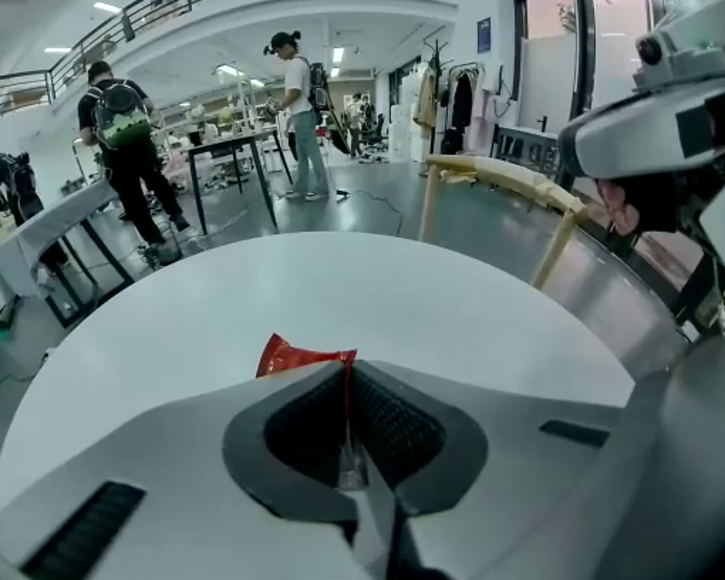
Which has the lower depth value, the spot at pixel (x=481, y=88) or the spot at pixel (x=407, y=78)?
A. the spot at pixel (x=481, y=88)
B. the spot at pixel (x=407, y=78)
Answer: A. the spot at pixel (x=481, y=88)
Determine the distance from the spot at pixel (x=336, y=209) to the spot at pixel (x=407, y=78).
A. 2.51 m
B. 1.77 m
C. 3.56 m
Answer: C. 3.56 m
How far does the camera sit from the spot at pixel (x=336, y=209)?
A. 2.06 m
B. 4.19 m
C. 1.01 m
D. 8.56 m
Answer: A. 2.06 m
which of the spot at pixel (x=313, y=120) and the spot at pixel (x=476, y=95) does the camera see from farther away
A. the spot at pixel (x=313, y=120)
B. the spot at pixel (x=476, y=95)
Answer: B. the spot at pixel (x=476, y=95)
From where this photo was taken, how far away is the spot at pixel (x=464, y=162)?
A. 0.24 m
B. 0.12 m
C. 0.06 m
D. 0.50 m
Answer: D. 0.50 m
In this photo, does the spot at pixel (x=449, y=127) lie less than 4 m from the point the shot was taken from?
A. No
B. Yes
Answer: B. Yes
